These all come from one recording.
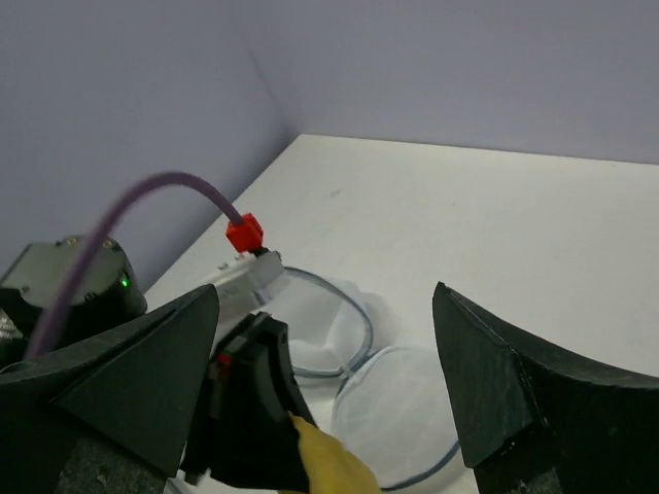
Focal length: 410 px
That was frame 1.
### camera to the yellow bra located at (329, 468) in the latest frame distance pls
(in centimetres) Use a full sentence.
The depth at the yellow bra located at (329, 468) in the latest frame is 26.2 cm.

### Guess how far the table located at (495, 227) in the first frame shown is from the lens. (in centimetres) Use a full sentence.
Judging by eye, the table located at (495, 227) in the first frame shown is 59.6 cm from the camera.

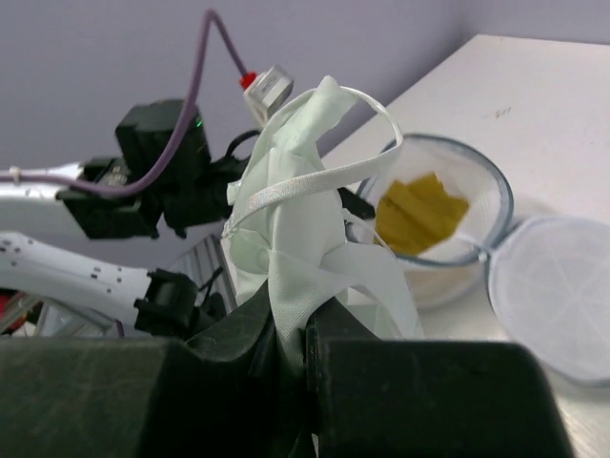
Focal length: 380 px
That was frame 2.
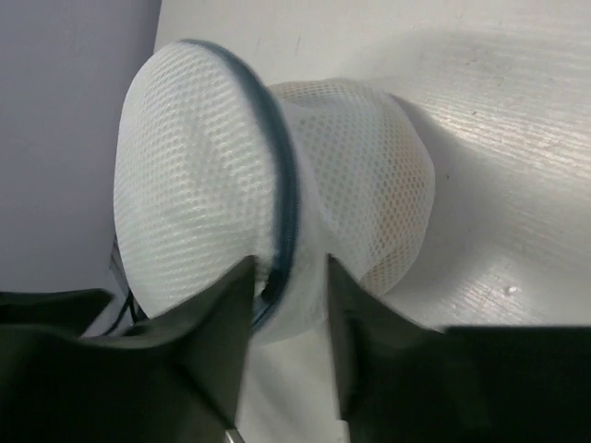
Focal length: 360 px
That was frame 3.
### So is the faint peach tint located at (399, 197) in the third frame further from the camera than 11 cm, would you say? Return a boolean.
True

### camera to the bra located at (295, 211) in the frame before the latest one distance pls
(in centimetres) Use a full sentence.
From where the picture was taken, the bra located at (295, 211) in the frame before the latest one is about 10.5 cm away.

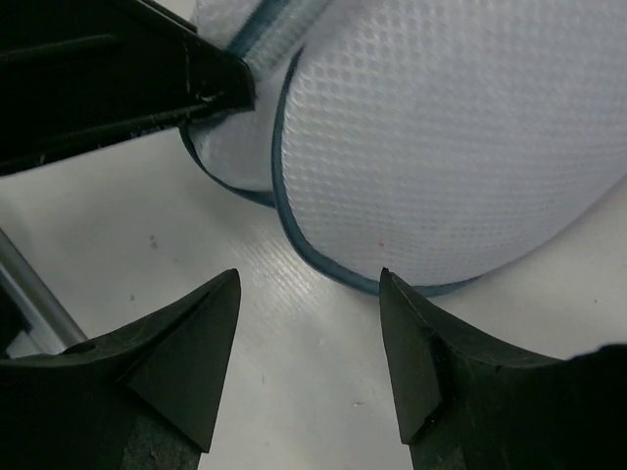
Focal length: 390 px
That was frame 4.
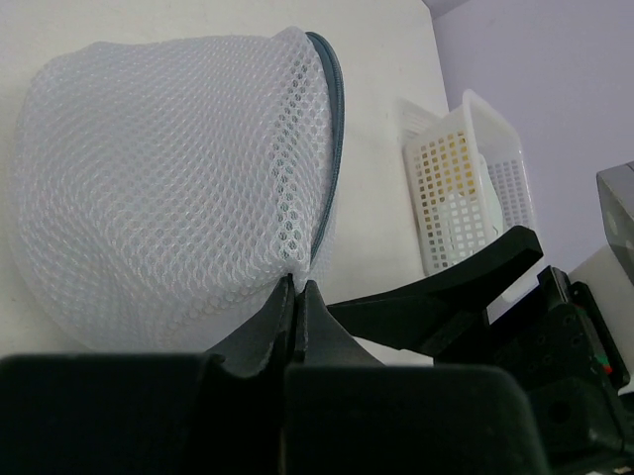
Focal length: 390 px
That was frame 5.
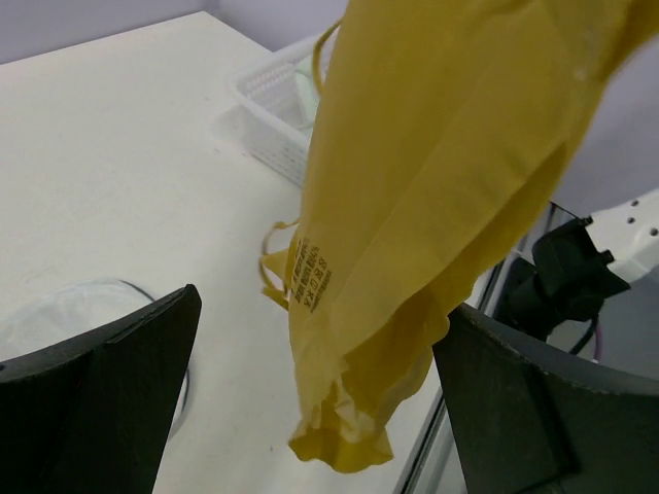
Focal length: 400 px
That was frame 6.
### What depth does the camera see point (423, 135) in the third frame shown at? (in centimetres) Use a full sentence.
The camera is separated from point (423, 135) in the third frame shown by 22.5 cm.

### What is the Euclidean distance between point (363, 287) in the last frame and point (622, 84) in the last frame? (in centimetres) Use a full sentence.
The distance separating point (363, 287) in the last frame and point (622, 84) in the last frame is roughly 63.8 cm.

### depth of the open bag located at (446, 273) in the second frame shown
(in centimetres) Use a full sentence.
The distance from the camera to the open bag located at (446, 273) in the second frame shown comes out to 45.6 cm.

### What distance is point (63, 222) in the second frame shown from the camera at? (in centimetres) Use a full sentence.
Point (63, 222) in the second frame shown is at a depth of 36.5 cm.

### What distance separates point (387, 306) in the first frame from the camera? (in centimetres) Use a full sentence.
Point (387, 306) in the first frame sits 57.3 cm from the camera.

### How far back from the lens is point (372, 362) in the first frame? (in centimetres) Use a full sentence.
The camera is separated from point (372, 362) in the first frame by 52.0 cm.

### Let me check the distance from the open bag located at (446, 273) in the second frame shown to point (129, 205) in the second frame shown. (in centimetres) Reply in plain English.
Straight-line distance, the open bag located at (446, 273) in the second frame shown to point (129, 205) in the second frame shown: 35.9 cm.

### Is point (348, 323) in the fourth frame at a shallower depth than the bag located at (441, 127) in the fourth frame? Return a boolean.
False

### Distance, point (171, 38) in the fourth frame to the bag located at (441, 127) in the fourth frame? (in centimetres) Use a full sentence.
The bag located at (441, 127) in the fourth frame lies at a distance from point (171, 38) in the fourth frame of about 8.6 cm.

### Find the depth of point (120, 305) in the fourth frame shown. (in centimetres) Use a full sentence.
Seen from the camera, point (120, 305) in the fourth frame shown lies at a depth of 25.9 cm.

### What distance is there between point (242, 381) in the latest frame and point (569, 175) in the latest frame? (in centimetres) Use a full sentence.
Point (569, 175) in the latest frame lies at a distance from point (242, 381) in the latest frame of about 60.8 cm.

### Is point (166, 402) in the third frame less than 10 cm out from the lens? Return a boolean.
True

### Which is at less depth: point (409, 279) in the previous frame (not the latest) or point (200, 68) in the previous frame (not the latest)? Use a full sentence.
Between point (409, 279) in the previous frame (not the latest) and point (200, 68) in the previous frame (not the latest), the one more in the foreground is point (200, 68) in the previous frame (not the latest).

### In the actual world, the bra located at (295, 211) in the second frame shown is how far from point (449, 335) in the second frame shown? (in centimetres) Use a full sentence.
Taking depth into account, the bra located at (295, 211) in the second frame shown and point (449, 335) in the second frame shown are 35.6 cm apart.

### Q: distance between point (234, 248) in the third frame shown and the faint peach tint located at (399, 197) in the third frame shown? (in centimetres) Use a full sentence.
Measured in 3D, the distance from point (234, 248) in the third frame shown to the faint peach tint located at (399, 197) in the third frame shown is 9.2 cm.

